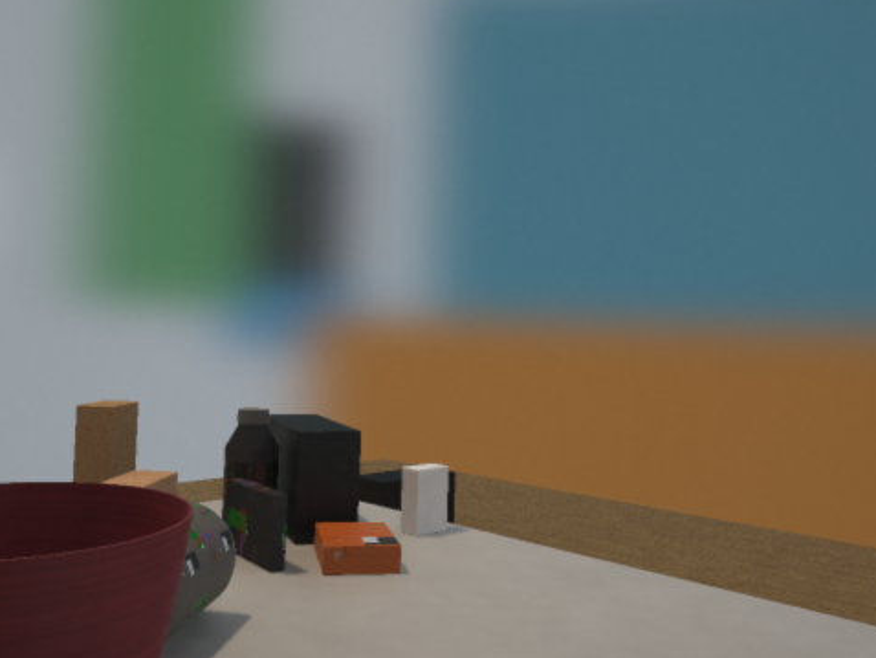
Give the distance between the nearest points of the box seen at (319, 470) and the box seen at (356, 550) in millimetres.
16 mm
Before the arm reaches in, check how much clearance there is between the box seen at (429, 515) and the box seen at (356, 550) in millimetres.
54 mm
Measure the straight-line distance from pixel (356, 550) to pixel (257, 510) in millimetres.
89 mm
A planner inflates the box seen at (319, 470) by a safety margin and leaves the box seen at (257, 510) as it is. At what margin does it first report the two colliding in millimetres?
46 mm
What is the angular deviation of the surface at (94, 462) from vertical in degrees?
0 deg
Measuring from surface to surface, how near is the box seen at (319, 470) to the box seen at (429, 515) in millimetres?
52 mm
